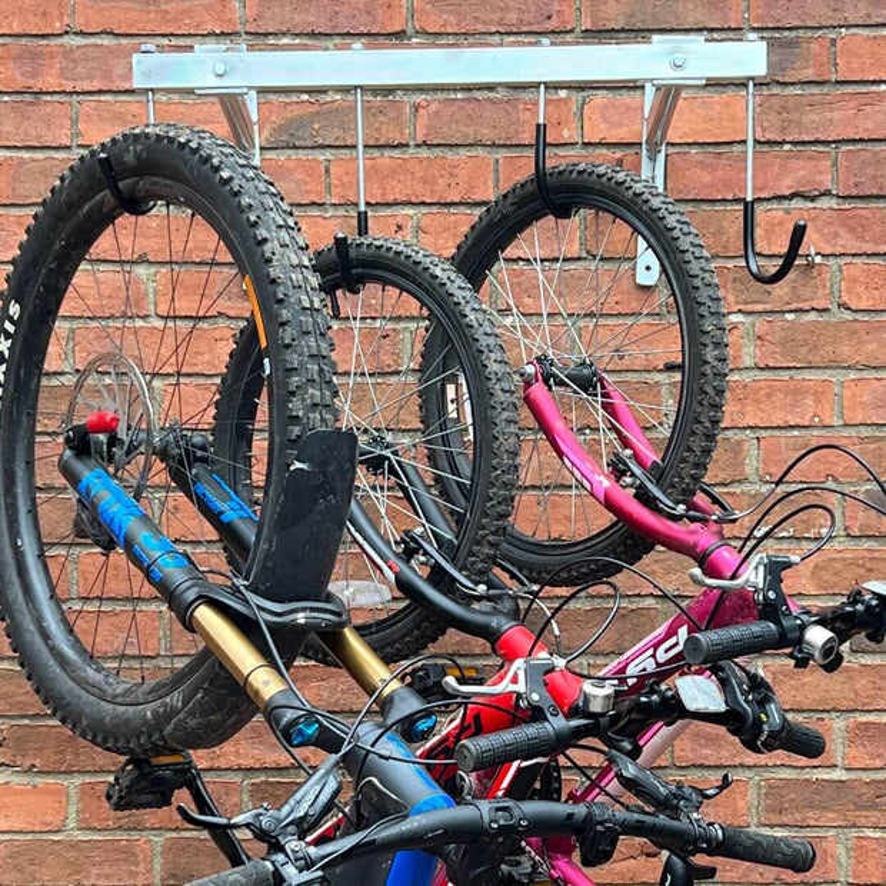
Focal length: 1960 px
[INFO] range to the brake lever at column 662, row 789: 2.1 m
